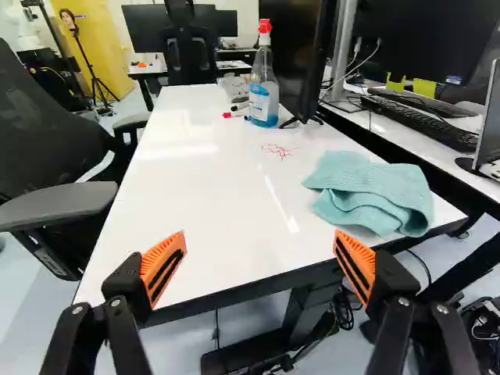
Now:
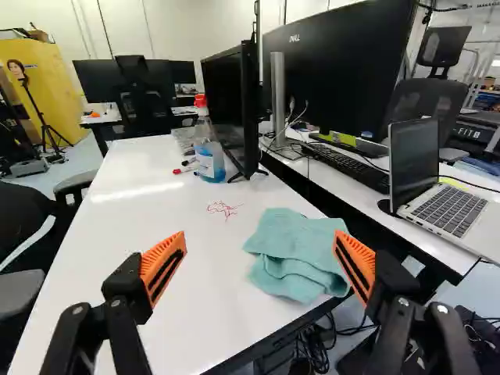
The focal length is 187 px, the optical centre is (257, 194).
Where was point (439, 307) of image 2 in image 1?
on the gripper
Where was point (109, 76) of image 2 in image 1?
[157, 20]
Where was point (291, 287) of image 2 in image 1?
[364, 218]
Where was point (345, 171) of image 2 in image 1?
[415, 126]
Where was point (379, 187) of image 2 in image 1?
[458, 145]
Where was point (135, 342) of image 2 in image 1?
on the gripper
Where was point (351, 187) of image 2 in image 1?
[421, 142]
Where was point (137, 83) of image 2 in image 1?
[184, 29]
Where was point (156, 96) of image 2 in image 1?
[201, 44]
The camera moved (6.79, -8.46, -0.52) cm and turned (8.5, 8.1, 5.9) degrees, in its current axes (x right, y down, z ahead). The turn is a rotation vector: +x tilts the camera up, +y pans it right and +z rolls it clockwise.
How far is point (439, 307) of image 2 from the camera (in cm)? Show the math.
Same point in image 1: it moves with the camera, so can't triangulate
Depth ≈ 10.0 cm
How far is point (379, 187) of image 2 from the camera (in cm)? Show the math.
Same point in image 1: (458, 145)
Lens distortion: too large to triangulate
Depth ≈ 57.4 cm
